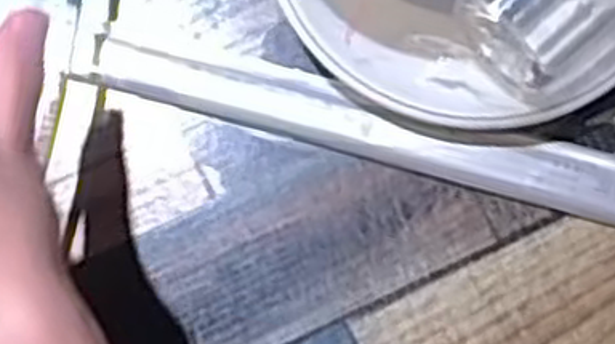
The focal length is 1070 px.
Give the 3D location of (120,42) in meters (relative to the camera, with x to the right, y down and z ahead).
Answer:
(-0.073, -0.050, 0.416)

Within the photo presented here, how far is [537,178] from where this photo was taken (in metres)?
0.399

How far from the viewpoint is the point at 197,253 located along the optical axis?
1.327ft

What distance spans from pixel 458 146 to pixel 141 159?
12.2cm

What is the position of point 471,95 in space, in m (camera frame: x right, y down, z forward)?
(0.062, -0.029, 0.398)

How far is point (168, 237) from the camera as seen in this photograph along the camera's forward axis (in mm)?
405

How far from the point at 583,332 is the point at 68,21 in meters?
0.231

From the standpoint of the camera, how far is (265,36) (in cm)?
41.6

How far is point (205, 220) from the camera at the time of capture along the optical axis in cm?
40.6

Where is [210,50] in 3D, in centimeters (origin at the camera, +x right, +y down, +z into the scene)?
(-3.8, -4.7, 41.5)

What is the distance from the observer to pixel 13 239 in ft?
0.885

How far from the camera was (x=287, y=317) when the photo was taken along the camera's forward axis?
0.399 m

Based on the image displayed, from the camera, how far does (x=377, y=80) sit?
39.3 centimetres

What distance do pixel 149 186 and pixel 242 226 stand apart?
0.129 feet

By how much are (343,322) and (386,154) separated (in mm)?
65

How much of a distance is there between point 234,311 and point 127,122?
8.5 cm

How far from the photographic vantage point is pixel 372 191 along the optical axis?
1.335ft
